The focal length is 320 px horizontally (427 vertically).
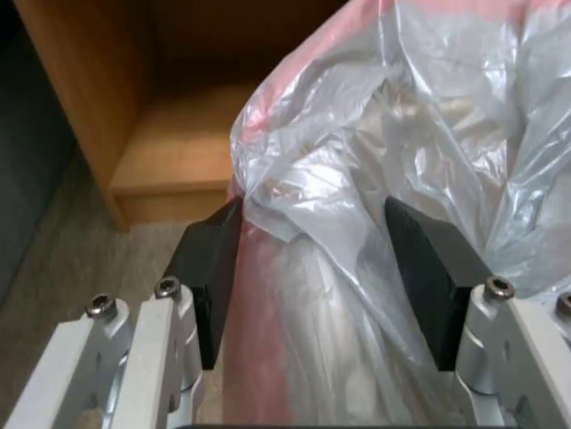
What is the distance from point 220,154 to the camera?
1.533ft

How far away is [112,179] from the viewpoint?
439 millimetres

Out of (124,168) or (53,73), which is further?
(124,168)

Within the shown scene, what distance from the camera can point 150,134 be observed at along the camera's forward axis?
0.491 metres

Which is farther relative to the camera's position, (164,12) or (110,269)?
(164,12)

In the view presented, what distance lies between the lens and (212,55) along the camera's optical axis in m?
0.617

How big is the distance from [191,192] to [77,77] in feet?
0.546

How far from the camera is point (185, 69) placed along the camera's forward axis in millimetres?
594

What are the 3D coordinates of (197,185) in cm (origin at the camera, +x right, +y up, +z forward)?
(-12.1, 3.1, 43.8)

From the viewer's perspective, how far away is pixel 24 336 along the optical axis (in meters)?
0.392

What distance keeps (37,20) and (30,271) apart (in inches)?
10.51

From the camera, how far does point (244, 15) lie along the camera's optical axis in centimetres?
58.5

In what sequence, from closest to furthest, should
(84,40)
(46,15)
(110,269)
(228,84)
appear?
(46,15) → (84,40) → (110,269) → (228,84)

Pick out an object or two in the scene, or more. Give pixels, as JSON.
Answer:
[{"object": "bag", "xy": [389, 128]}]

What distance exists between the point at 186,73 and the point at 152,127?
12.9 centimetres

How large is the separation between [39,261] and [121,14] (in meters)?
0.293

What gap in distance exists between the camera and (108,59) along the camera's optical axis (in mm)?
425

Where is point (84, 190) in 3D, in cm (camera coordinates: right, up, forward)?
(-32.9, 3.0, 51.4)
